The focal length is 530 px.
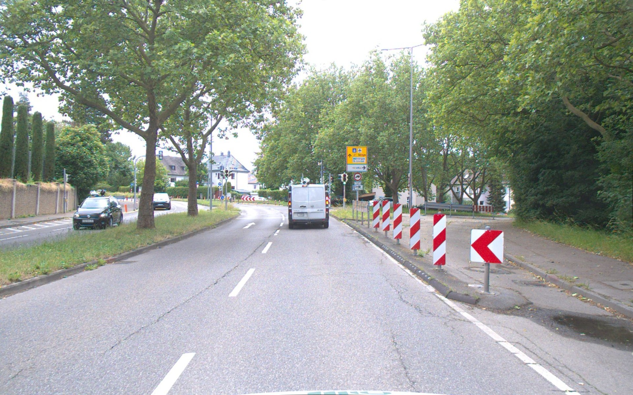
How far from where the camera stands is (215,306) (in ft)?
24.6

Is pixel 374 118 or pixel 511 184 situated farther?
pixel 374 118

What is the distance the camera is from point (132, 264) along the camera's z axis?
12.3m

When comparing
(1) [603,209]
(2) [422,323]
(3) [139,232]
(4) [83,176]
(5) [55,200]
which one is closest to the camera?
(2) [422,323]

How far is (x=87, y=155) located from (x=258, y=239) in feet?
120

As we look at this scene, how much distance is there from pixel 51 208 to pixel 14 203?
6.75 metres

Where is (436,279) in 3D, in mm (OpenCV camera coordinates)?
(2036, 1451, 9435)

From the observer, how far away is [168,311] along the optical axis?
7138 mm

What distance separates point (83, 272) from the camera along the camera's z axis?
11033 millimetres

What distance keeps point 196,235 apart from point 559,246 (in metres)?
13.1

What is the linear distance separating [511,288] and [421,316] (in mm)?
3169

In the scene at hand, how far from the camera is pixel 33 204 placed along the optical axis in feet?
121

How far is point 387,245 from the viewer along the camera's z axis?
50.0 ft

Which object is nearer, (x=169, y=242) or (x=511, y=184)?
(x=169, y=242)

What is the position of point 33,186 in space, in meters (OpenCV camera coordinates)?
(-19.78, -0.53, 36.58)

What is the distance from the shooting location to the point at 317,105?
242 feet

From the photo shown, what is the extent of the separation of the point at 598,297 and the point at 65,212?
44409 mm

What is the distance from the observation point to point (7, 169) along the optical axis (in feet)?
122

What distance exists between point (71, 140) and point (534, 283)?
158 ft

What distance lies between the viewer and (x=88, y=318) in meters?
6.80

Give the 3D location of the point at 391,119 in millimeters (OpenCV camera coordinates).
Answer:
(6894, -7075, 52840)

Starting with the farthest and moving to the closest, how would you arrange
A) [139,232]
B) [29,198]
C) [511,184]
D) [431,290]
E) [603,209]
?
[29,198]
[511,184]
[603,209]
[139,232]
[431,290]

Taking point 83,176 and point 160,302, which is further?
point 83,176
